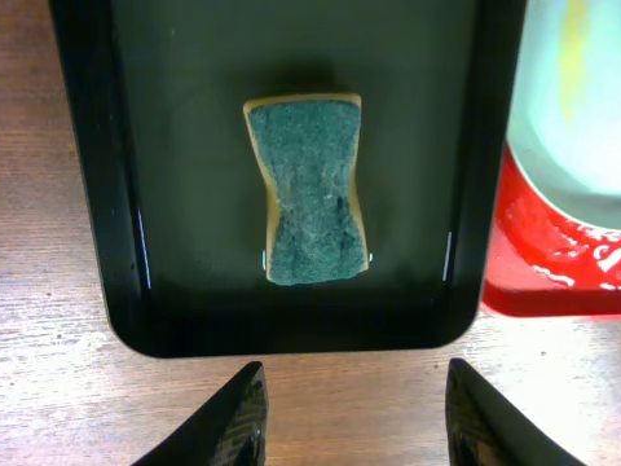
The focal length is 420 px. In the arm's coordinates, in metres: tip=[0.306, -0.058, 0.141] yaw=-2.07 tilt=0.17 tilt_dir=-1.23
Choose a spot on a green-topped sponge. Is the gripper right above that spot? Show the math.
Green-topped sponge: pixel (313, 190)
Spot straight below the gripper: (331, 220)
Offset right in the picture ≈ -0.009 m
Offset up in the picture ≈ 0.016 m
Picture right, in the arm's axes = (cos(yaw), sin(yaw)) = (cos(-2.07), sin(-2.07)) = (-0.479, -0.878)
Picture up, in the arm's axes = (-sin(yaw), cos(yaw)) = (0.878, -0.479)
Move = offset right × picture right + offset up × picture up = -0.009 × (-0.479, -0.878) + 0.016 × (0.878, -0.479) = (0.018, 0.000) m
Goal = tip + move = (0.306, -0.058) + (0.018, 0.000) = (0.324, -0.058) m
Length of the move = √(0.018² + 0.000²) = 0.018 m
Lined up (within 0.02 m)? 0.018 < 0.02, so yes
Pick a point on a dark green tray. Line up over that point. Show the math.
Dark green tray: pixel (98, 259)
Spot straight below the gripper: (331, 220)
Offset right in the picture ≈ -0.106 m
Offset up in the picture ≈ -0.011 m
Picture right, in the arm's axes = (cos(yaw), sin(yaw)) = (cos(-2.07), sin(-2.07)) = (-0.479, -0.878)
Picture up, in the arm's axes = (-sin(yaw), cos(yaw)) = (0.878, -0.479)
Move = offset right × picture right + offset up × picture up = -0.106 × (-0.479, -0.878) + (-0.011) × (0.878, -0.479) = (0.041, 0.098) m
Goal = tip + move = (0.306, -0.058) + (0.041, 0.098) = (0.347, 0.040) m
Length of the move = √(0.041² + 0.098²) = 0.106 m
Lined up before moving (within 0.02 m)? 0.106 ≥ 0.02, so no
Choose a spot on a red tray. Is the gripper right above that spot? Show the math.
Red tray: pixel (617, 280)
Spot straight below the gripper: (331, 220)
Offset right in the picture ≈ 0.193 m
Offset up in the picture ≈ -0.055 m
Picture right, in the arm's axes = (cos(yaw), sin(yaw)) = (cos(-2.07), sin(-2.07)) = (-0.479, -0.878)
Picture up, in the arm's axes = (-sin(yaw), cos(yaw)) = (0.878, -0.479)
Move = offset right × picture right + offset up × picture up = 0.193 × (-0.479, -0.878) + (-0.055) × (0.878, -0.479) = (-0.141, -0.143) m
Goal = tip + move = (0.306, -0.058) + (-0.141, -0.143) = (0.165, -0.201) m
Length of the move = √((-0.141)² + (-0.143)²) = 0.201 m
Lined up (within 0.02 m)? 0.201 ≥ 0.02, so no
